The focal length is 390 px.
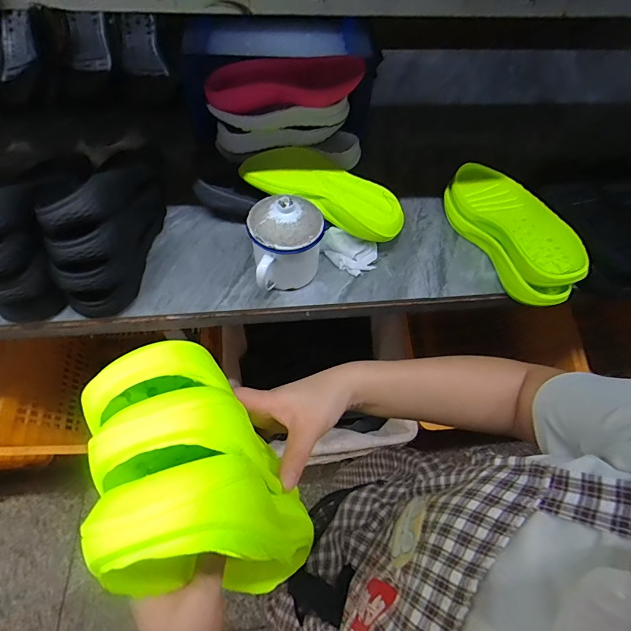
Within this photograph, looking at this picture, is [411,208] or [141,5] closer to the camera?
[141,5]

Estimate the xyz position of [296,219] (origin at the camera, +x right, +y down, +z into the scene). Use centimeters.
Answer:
(-2.6, -12.9, 52.6)

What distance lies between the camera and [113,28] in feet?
2.782

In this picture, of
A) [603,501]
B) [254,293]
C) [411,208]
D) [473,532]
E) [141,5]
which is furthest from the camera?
[411,208]

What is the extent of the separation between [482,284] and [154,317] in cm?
52.0

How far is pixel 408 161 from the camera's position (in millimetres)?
1178

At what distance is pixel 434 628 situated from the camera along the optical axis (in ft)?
0.739

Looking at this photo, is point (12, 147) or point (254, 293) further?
point (12, 147)

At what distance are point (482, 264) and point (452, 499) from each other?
1.573ft

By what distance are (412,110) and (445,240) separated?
57.2 centimetres

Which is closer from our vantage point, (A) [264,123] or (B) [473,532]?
(B) [473,532]

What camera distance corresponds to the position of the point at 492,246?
2.132 ft

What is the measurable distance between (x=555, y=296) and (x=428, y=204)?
28.4 cm

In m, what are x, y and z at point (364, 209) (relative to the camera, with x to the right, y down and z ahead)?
(0.076, -0.164, 0.605)

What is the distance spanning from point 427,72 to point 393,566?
1.082 meters

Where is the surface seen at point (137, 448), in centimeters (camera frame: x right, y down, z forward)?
(-9.0, 6.7, 19.7)

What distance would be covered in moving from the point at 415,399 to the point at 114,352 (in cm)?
103.0

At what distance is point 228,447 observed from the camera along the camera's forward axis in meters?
0.218

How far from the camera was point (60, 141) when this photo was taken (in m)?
0.890

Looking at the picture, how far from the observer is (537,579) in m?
0.216

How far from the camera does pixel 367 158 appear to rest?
2.688 ft

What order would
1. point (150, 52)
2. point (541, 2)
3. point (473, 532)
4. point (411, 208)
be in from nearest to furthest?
point (473, 532), point (541, 2), point (411, 208), point (150, 52)

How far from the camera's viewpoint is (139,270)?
1.956ft
